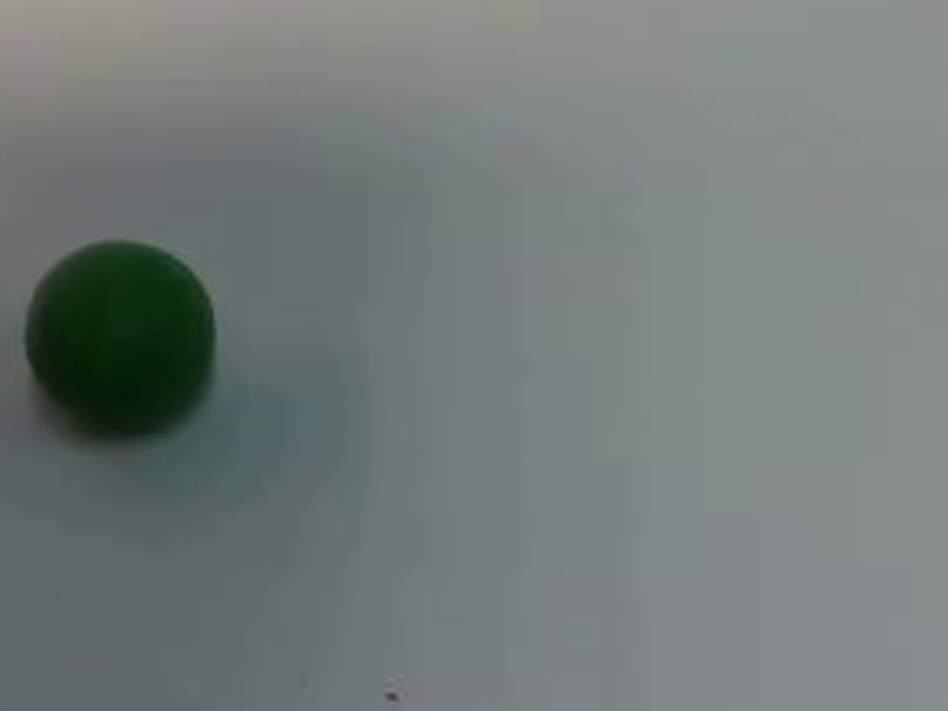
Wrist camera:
How far is the green ball from where the picture was taken?
~46.1 centimeters

I'd like to know the width of the green ball.
~4.2 centimeters

